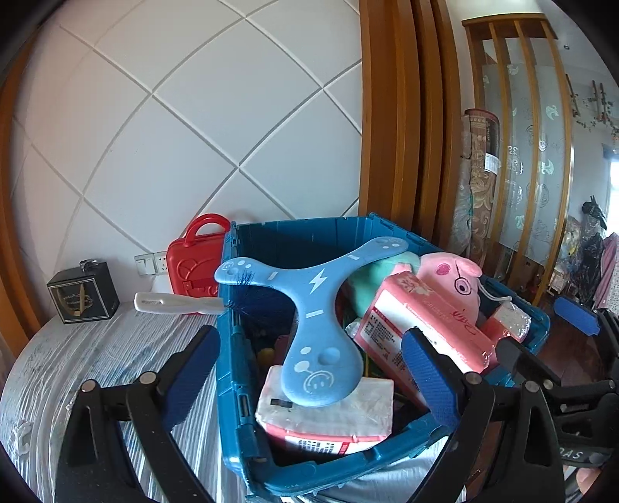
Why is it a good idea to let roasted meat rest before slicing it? Resting helps the meat hold on to its juices, so less runs out when you cut it.
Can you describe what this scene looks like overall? A crate packed with soft packages, a plush toy and a three-armed object sits on a table covered in shiny plastic. A small case with a handle and a dark box stand nearby, against a wall with a diamond pattern. Wooden slats and some stored items can be seen in the background on the right.
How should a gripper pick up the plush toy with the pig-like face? Grip it gently around its soft body and lift it slowly so it doesn't snag on the things around it.
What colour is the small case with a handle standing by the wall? Red
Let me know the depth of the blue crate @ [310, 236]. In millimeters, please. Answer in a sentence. The distance from the camera to the blue crate @ [310, 236] is 645 millimeters.
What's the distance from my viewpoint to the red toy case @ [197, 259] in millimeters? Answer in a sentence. The camera is separated from the red toy case @ [197, 259] by 616 millimeters.
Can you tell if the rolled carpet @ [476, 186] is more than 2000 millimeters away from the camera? No
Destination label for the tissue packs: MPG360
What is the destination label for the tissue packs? MPG360
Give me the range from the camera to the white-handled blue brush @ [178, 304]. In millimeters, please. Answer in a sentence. In camera coordinates, the white-handled blue brush @ [178, 304] has a depth of 188 millimeters.
